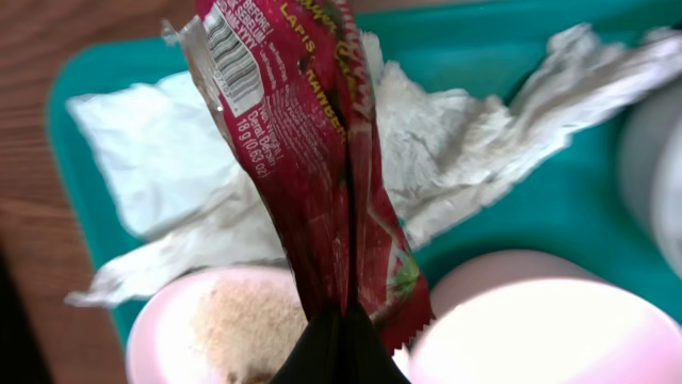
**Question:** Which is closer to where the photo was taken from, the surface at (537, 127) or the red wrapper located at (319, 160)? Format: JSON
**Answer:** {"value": "red wrapper located at (319, 160)"}

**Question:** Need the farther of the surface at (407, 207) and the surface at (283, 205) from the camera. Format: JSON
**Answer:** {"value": "surface at (407, 207)"}

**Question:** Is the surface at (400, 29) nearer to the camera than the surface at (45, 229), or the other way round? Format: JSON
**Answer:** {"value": "surface at (400, 29)"}

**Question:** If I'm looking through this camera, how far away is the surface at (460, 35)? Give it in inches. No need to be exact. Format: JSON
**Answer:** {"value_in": 6}

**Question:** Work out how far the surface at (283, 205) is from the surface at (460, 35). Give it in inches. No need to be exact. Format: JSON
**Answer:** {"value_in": 4}

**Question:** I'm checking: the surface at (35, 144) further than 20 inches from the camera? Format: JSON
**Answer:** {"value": false}

